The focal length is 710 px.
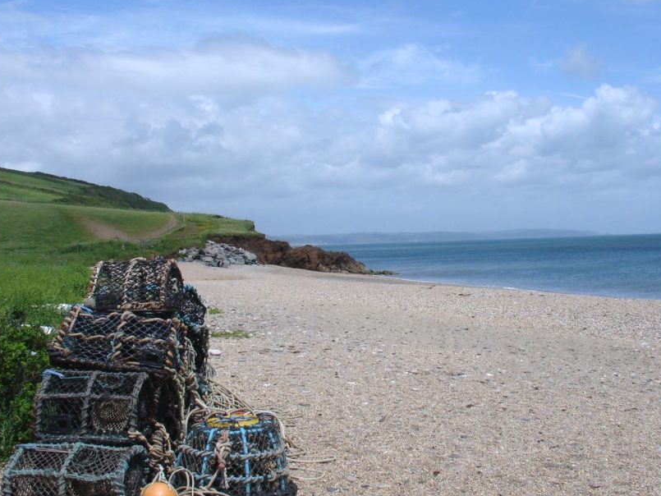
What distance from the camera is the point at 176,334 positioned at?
19.5 ft

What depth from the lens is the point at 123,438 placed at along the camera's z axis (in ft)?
17.1

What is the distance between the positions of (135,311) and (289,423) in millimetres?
2106

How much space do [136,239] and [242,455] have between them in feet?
151

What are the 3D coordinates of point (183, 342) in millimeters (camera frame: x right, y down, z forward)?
(-1279, 826, 6256)

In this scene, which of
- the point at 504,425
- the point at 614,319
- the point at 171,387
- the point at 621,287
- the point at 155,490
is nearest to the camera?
the point at 155,490

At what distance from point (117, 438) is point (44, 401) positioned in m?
0.67

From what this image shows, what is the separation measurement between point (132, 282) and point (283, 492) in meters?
2.42

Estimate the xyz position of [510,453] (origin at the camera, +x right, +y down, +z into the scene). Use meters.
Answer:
(1.64, 1.87, 6.51)

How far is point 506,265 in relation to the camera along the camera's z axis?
65.3 m

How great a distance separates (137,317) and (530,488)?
3502mm

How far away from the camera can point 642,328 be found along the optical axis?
16.6 metres

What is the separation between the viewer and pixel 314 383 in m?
9.28

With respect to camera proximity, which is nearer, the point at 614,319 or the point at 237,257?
the point at 614,319

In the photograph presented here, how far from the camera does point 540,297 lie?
25020 millimetres

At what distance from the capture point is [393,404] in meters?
8.29

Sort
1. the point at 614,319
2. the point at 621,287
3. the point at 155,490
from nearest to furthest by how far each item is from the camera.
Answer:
1. the point at 155,490
2. the point at 614,319
3. the point at 621,287

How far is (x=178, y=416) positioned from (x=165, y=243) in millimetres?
38948

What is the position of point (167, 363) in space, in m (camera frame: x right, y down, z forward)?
(-1.28, 0.91, 5.65)

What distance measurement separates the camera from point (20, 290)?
12159mm

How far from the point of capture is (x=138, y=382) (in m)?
5.37

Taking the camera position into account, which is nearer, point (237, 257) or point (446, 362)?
point (446, 362)

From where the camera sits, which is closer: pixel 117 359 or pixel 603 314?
pixel 117 359
